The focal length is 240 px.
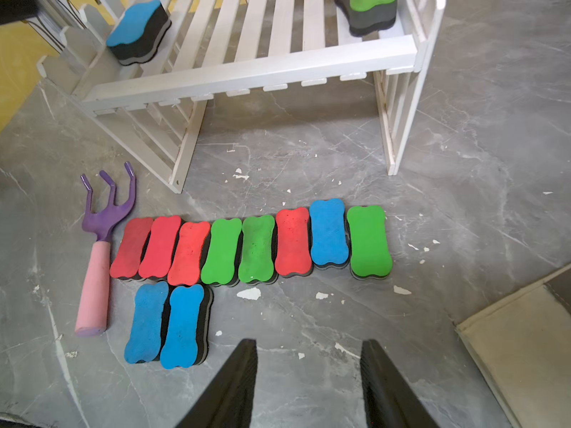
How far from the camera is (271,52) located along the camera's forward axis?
207 millimetres

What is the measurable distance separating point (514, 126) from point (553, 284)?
0.183m

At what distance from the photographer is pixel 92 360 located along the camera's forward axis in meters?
0.271

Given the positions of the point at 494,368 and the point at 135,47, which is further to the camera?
the point at 135,47

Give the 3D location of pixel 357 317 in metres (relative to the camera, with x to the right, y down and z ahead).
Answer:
(0.071, 0.094, 0.228)

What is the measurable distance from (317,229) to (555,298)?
219 mm

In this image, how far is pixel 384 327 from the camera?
22.0 cm

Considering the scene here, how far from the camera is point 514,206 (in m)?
0.237

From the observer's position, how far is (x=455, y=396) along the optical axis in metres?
0.187

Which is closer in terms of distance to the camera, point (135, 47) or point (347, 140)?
point (135, 47)

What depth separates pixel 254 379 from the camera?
97mm

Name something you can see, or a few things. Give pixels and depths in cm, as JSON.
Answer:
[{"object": "grey marble table", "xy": [473, 148], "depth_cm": 27.4}]

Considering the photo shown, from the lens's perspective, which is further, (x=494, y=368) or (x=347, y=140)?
(x=347, y=140)

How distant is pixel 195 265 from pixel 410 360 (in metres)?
0.227

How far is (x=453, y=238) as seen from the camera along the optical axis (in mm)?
238

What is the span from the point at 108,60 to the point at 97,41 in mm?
19

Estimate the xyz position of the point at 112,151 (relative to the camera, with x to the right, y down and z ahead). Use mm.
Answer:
(-273, -94, 408)

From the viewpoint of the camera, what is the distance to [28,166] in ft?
1.424
